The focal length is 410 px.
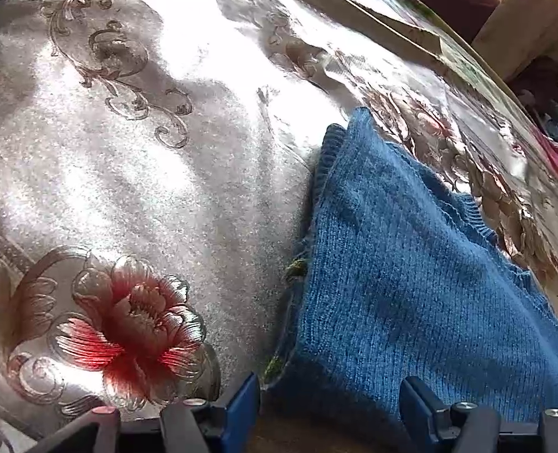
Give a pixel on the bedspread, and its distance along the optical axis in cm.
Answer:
[105, 152], 16.9 cm

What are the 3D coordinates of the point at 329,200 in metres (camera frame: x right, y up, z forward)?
(0.025, 0.013, 0.207)

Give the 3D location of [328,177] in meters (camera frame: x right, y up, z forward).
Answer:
(0.026, 0.026, 0.218)

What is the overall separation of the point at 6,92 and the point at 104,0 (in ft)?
0.322

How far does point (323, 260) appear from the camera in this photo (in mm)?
180

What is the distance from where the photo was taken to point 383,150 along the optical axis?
26.5cm

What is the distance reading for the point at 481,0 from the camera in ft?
5.444

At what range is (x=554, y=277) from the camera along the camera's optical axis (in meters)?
0.437

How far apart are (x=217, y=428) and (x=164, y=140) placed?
0.144 metres

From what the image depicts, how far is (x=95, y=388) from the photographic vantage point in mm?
114

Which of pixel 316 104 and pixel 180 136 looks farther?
pixel 316 104

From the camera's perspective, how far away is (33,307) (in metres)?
0.113

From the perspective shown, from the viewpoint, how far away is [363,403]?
0.507ft

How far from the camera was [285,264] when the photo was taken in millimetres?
200

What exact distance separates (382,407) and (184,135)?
0.526 ft

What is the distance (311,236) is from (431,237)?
0.093 metres

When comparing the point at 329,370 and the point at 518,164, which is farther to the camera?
the point at 518,164

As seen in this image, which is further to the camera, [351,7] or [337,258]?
[351,7]
